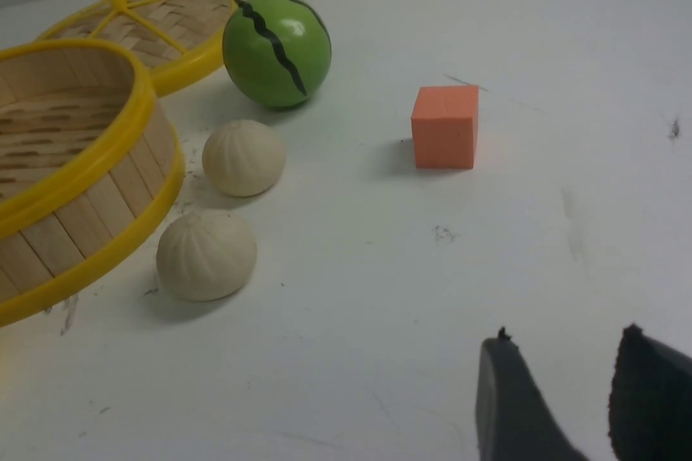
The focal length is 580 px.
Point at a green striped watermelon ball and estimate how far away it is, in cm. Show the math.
Location: (276, 36)
Edges: (223, 53), (330, 53)
Apparent size = 330 - 223 = 107 px
Physical size ≈ 7.3 cm
Depth = focal length * physical size / apparent size = 580 * 7.3 / 107 = 39.6 cm
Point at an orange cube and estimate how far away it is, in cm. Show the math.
Location: (444, 114)
Edges: (443, 167), (445, 86)
Apparent size = sqrt((445 - 443)^2 + (167 - 86)^2) = 81 px
Physical size ≈ 4.7 cm
Depth = focal length * physical size / apparent size = 580 * 4.7 / 81 = 33.7 cm
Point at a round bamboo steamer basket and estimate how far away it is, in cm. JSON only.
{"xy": [82, 177], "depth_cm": 30.1}
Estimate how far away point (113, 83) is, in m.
0.42
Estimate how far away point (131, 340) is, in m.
0.30
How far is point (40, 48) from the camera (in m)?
0.43
